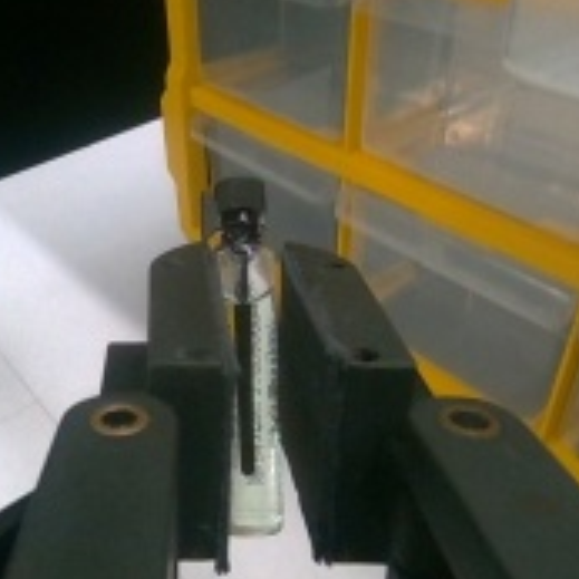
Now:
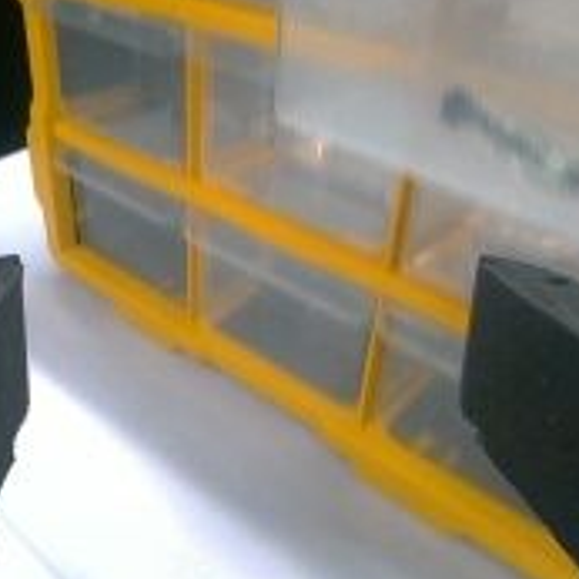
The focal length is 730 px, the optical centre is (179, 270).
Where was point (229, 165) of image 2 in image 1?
[394, 135]
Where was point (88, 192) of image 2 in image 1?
[225, 165]
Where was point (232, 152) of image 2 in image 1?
[399, 119]
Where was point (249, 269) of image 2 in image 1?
[412, 254]
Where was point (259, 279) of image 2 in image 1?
[422, 266]
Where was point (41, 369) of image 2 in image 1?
hidden
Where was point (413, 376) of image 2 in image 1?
out of view
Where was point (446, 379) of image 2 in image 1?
out of view
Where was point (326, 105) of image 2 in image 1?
out of view
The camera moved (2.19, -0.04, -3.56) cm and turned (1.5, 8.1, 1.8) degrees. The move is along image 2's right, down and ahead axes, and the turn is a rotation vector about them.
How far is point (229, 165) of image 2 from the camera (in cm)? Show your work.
In image 1: (394, 135)
Lens distortion: small
With the camera's turn undone = (394, 135) rotated by (-1.5, -8.1, -1.8) degrees = (281, 154)
Disparity in x = 281 - 229 = 52 px
Pixels from centre = 281 - 179 = 102 px
Depth = (focal length * move right - pixels from centre * move ahead) / disparity = (730 * 2.19 - 102 * (-3.56)) / 52 = (1598.7 - (-363.12)) / 52 = 1961.82 / 52 = 37.7 cm
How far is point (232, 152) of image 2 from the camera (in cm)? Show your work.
In image 1: (399, 119)
Lens distortion: small
With the camera's turn undone = (399, 119) rotated by (-1.5, -8.1, -1.8) degrees = (285, 138)
Disparity in x = 285 - 232 = 53 px
Pixels from centre = 285 - 179 = 106 px
Depth = (focal length * move right - pixels from centre * move ahead) / disparity = (730 * 2.19 - 106 * (-3.56)) / 53 = (1598.7 - (-377.36)) / 53 = 1976.06 / 53 = 37.3 cm
